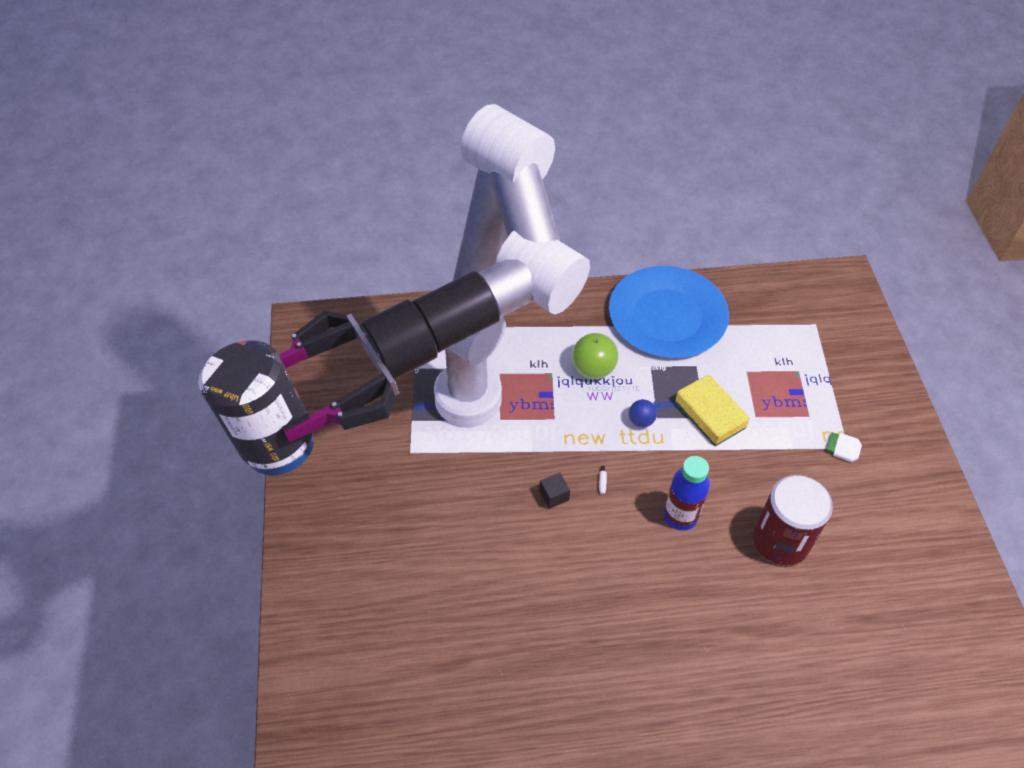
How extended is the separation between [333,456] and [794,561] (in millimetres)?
622

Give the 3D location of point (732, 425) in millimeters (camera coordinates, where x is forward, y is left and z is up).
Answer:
(1318, -302, -57)

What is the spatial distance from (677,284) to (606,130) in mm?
1272

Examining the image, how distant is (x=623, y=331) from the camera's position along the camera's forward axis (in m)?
1.430

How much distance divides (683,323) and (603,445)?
0.827ft

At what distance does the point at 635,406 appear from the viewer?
1326 millimetres

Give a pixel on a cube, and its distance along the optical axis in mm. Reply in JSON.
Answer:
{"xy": [554, 490], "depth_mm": 1257}

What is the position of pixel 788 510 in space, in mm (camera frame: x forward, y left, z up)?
(1152, -331, -151)

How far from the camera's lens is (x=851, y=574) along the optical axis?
1.224m

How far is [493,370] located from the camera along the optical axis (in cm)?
136.5

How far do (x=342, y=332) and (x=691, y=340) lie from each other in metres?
0.597

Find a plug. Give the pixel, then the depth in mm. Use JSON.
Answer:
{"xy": [843, 447], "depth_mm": 1320}

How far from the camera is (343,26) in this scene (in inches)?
114.61

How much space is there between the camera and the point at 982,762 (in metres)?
1.091

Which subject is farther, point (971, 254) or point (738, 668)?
point (971, 254)

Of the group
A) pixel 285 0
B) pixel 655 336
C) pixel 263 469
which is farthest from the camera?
pixel 285 0

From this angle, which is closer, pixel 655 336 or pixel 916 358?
pixel 655 336

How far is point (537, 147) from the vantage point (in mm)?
1049

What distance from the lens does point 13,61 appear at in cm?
279.8
